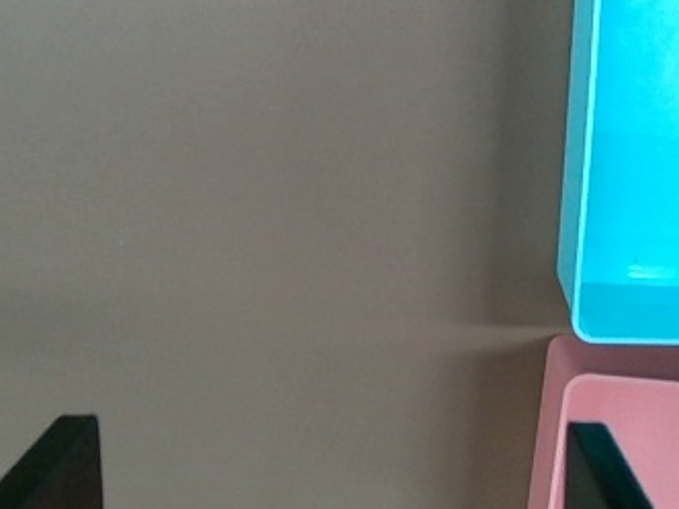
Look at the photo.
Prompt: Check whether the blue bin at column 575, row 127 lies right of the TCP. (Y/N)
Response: Y

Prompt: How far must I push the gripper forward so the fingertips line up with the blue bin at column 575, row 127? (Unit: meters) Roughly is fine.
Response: 0.38 m.

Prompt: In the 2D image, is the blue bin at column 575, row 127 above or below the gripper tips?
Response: Above.

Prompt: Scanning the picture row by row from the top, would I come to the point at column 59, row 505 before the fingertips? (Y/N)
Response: N.

